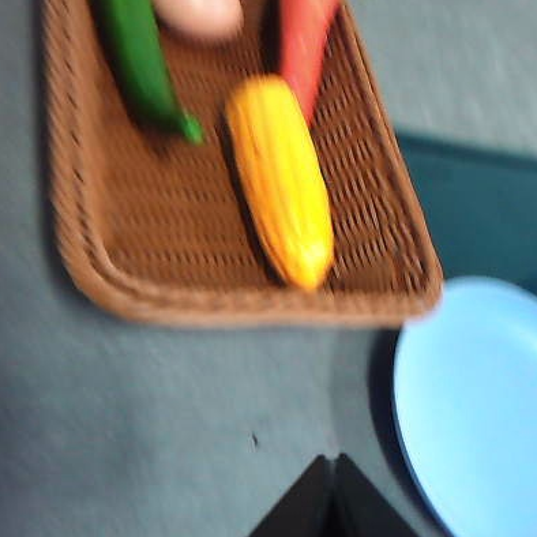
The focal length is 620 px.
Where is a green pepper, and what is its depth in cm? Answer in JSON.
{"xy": [143, 62], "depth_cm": 34.4}
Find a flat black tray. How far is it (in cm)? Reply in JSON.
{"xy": [507, 218], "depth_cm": 50.7}
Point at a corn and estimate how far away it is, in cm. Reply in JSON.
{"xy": [278, 181], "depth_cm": 33.6}
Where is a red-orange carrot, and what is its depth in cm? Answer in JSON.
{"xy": [304, 44], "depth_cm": 39.6}
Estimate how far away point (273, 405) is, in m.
0.325
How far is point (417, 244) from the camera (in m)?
0.356
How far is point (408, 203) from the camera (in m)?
0.364
